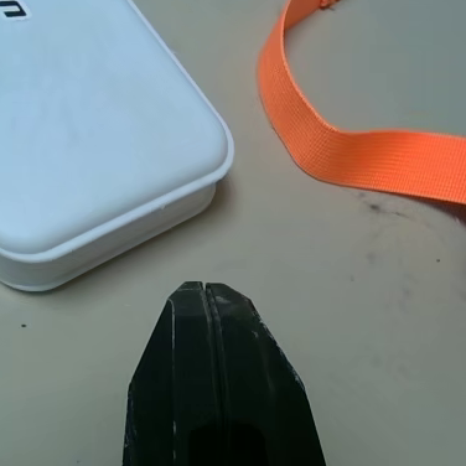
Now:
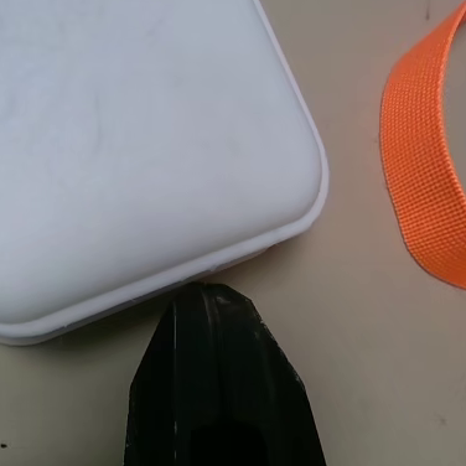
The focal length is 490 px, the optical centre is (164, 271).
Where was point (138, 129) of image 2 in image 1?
[77, 97]
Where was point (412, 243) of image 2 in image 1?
[302, 164]
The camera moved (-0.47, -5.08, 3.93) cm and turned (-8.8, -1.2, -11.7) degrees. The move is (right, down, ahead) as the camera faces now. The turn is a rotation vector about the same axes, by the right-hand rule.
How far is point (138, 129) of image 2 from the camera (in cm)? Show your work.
In image 1: (77, 97)
Lens distortion: small
Without the rotation = (77, 97) rotated by (8.8, 1.2, 11.7) degrees = (129, -7)
Parallax in y = -7 - 129 = -136 px
Pixels from centre = -7 - 271 = -278 px
Depth = (focal length × move down - pixels from centre × move ahead) / parallax = (490 × (-5.08) - (-278) × 3.93) / (-136) = (-2489.2 - (-1092.54)) / (-136) = -1396.66 / (-136) = 10.3 cm
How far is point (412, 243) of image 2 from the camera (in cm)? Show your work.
In image 1: (302, 164)
Lens distortion: small
Without the rotation = (302, 164) rotated by (8.8, 1.2, 11.7) degrees = (347, 115)
Parallax in y = 115 - 243 = -128 px
Pixels from centre = 115 - 271 = -156 px
Depth = (focal length × move down - pixels from centre × move ahead) / parallax = (490 × (-5.08) - (-156) × 3.93) / (-128) = (-2489.2 - (-613.08)) / (-128) = -1876.12 / (-128) = 14.7 cm
